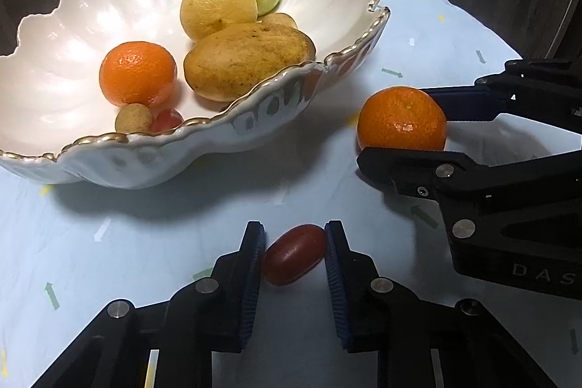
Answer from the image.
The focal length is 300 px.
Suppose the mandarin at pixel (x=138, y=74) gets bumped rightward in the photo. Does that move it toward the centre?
yes
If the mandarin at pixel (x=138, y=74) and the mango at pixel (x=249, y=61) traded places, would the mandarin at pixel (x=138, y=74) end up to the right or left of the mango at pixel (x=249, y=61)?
right
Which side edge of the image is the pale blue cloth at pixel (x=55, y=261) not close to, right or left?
right
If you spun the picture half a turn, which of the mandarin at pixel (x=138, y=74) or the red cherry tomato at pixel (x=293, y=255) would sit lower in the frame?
the mandarin
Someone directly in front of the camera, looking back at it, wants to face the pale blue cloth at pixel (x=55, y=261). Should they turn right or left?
right
